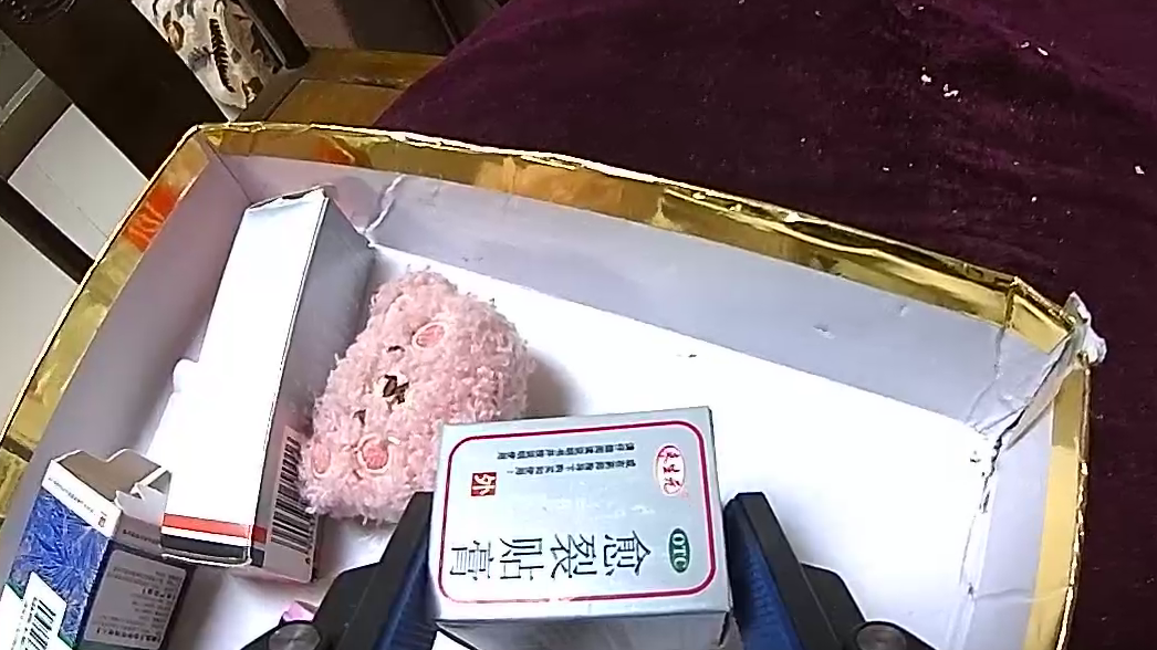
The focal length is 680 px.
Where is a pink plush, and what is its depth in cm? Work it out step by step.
Position in the image: (420, 411)
Edge pixels: (353, 520), (481, 300)
Apparent size = √((481 - 353)² + (520 - 300)²) = 255 px
True size ≈ 5.2 cm
Depth = focal length · true size / apparent size = 680 · 5.2 / 255 = 13.9 cm
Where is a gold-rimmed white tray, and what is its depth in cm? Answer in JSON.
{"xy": [1038, 500], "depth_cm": 10.1}
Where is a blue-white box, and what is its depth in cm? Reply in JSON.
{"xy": [77, 588], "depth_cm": 11.2}
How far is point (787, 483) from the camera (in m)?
0.14
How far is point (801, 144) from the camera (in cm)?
18.1
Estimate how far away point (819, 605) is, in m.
0.08
